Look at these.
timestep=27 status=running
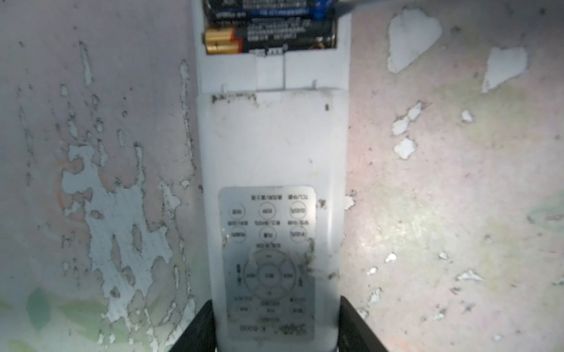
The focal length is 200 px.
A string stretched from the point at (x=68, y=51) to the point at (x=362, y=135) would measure 13.1 cm.
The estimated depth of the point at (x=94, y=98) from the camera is 8.9 cm.
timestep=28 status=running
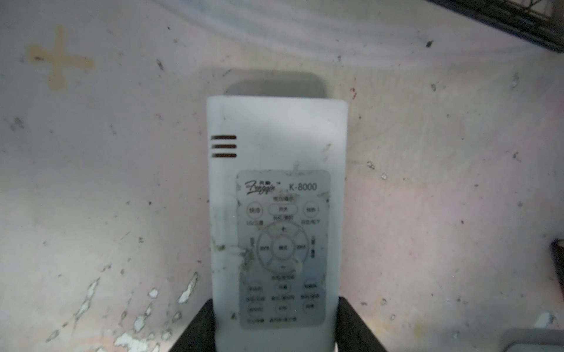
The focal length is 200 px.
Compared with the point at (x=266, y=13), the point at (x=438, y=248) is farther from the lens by 2.1 cm.
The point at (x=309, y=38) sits 9.1 cm from the camera.
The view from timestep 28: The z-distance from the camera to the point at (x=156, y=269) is 9.3 cm.
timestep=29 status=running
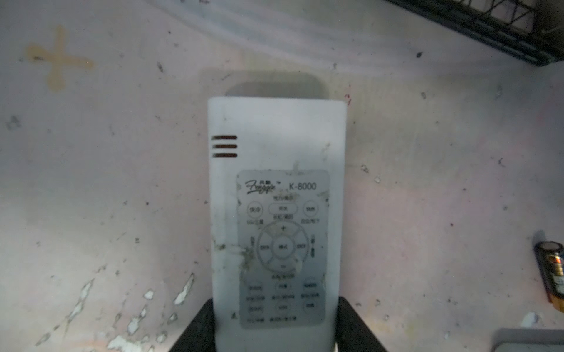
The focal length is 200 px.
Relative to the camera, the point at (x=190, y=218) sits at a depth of 9.3 cm.
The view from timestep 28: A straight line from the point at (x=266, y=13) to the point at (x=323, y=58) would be 3.2 cm long.
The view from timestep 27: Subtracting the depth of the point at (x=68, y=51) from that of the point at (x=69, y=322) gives 2.8 cm.
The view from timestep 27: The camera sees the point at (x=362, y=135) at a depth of 8.2 cm.
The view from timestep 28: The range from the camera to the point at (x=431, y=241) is 10.8 cm.
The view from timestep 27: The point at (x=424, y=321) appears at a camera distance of 9.4 cm.
